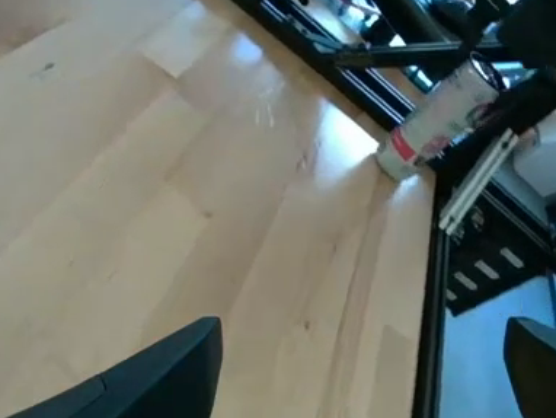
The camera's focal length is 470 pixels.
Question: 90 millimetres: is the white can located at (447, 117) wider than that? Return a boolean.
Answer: False

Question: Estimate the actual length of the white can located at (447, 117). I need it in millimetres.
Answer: 161

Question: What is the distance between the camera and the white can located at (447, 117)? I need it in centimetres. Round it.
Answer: 52

